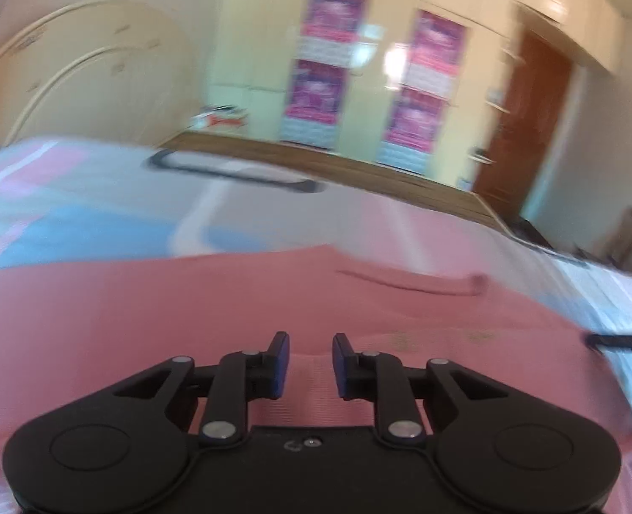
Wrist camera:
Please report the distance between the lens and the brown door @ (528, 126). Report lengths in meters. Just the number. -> 2.431
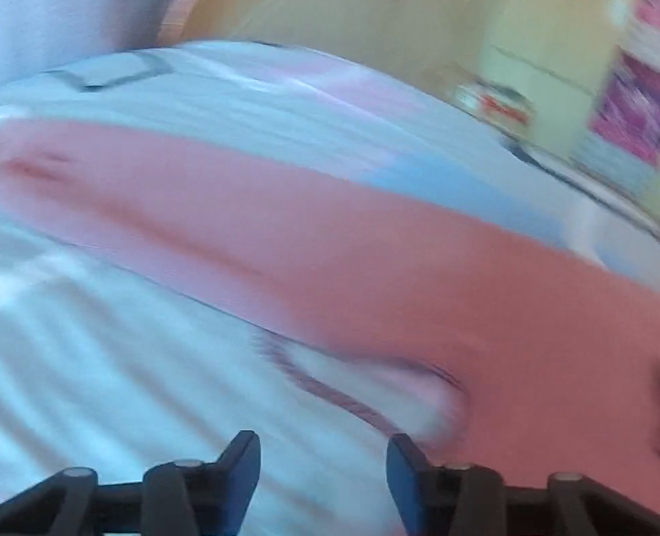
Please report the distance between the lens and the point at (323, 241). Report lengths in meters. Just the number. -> 0.328
